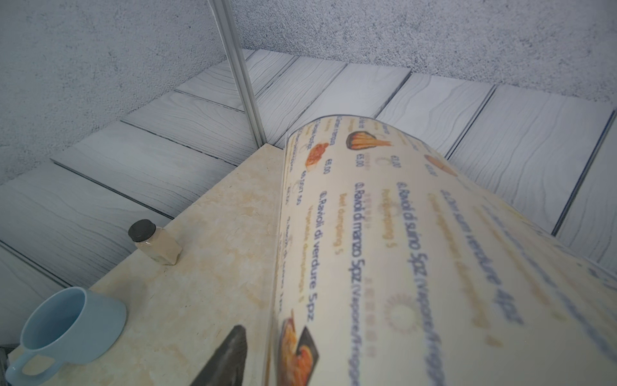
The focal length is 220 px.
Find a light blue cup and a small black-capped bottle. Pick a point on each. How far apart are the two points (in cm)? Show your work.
Light blue cup: pixel (70, 330), depth ≈ 31.4 cm
Small black-capped bottle: pixel (155, 242), depth ≈ 40.1 cm
Offset in the image plane ≈ 12.3 cm
Depth offset = 40.1 - 31.4 = 8.7 cm
Distance = √(offset in the image plane² + depth offset²) = √(12.3² + 8.7²) = 15.1 cm
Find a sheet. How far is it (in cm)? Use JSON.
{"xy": [400, 233], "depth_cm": 8.0}
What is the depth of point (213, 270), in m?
0.434
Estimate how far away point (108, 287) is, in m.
0.440
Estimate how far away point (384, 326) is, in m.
0.063
